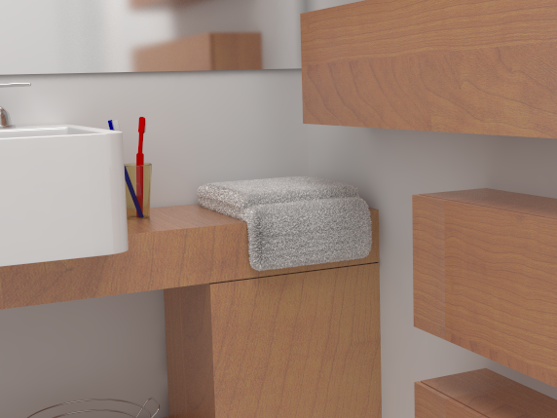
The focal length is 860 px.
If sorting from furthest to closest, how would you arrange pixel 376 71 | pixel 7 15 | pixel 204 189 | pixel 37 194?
pixel 204 189 > pixel 7 15 > pixel 376 71 > pixel 37 194

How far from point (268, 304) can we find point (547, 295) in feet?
2.54

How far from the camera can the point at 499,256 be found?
135 cm

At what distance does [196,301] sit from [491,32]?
0.93 meters

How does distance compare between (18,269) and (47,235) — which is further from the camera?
(18,269)

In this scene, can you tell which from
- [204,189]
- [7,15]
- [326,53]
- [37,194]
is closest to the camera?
[37,194]

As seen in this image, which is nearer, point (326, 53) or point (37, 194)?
point (37, 194)

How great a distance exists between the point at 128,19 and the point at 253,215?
0.60 m

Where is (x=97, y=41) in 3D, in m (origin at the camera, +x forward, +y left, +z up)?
(2.03, 0.43, 0.40)

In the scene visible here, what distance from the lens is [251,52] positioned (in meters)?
2.19

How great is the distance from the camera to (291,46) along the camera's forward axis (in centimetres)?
224

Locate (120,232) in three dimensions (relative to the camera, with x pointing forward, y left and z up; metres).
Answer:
(1.56, 0.29, -0.04)

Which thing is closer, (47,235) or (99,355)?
(47,235)

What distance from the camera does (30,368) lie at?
2066mm

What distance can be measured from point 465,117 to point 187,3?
0.95 m

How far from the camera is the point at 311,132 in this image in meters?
2.28

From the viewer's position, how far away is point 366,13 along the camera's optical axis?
165cm

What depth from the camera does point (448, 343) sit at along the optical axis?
1.79 meters

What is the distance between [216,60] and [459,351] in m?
0.93

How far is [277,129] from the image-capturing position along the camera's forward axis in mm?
2258

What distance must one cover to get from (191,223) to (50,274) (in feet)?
1.07

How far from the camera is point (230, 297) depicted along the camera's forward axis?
187 cm

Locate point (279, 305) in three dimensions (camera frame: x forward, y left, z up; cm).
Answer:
(192, 0, -21)
